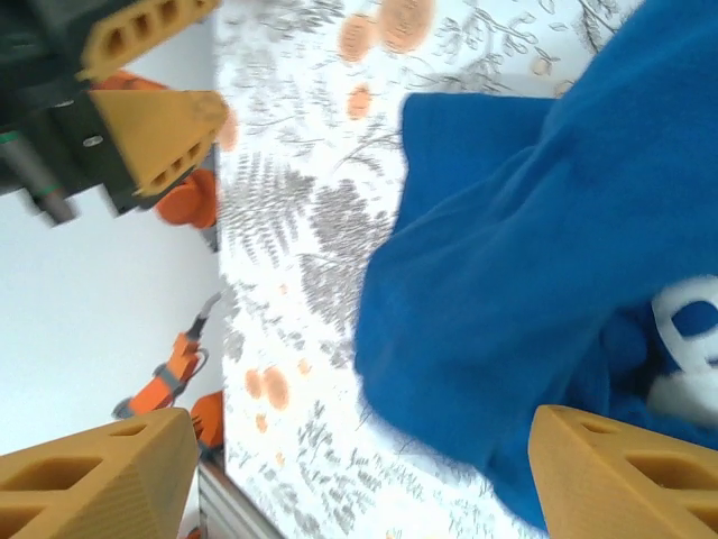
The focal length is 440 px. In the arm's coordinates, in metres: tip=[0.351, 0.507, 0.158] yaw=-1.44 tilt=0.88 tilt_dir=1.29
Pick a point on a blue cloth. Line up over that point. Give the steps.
Blue cloth: pixel (550, 216)
Going straight down, the gripper lands at: (609, 315)
Gap right in the image ≈ 0.016 m (measured in the arm's xy plane; from this camera angle, the point appears left of the landing spot)
Gap up in the image ≈ 0.044 m
Image right, in the arm's axes = (cos(yaw), sin(yaw)) = (cos(-1.44), sin(-1.44)) = (0.130, -0.991)
Image up, in the arm's axes = (-sin(yaw), cos(yaw)) = (0.991, 0.130)
Move = gap right × image right + gap up × image up = 0.016 × (0.130, -0.991) + 0.044 × (0.991, 0.130) = (0.046, -0.010) m
Goal = tip + move = (0.351, 0.507) + (0.046, -0.010) = (0.397, 0.497) m
Length of the move = √(0.046² + (-0.010)²) = 0.047 m
Lined up already (within 0.02 m)? 0.047 ≥ 0.02, so no
